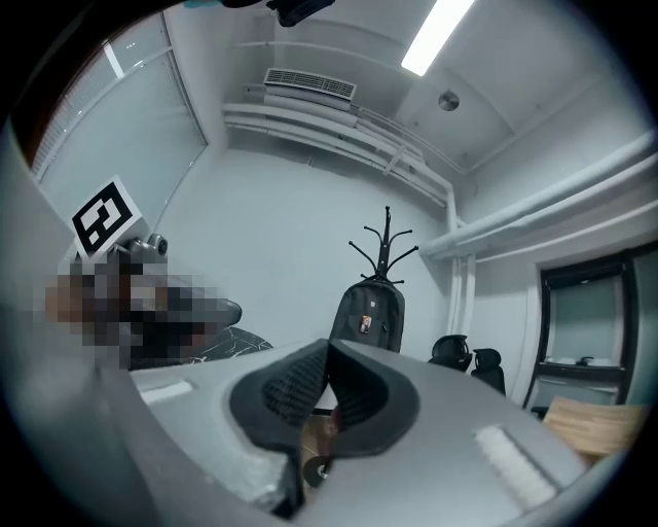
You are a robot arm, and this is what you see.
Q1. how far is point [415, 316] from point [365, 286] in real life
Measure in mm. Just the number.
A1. 1299

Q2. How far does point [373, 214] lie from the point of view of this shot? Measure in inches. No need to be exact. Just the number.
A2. 67

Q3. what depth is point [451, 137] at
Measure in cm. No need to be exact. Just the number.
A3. 131

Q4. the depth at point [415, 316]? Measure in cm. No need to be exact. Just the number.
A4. 158

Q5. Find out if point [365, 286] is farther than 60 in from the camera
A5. no

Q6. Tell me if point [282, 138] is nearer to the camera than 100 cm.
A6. no

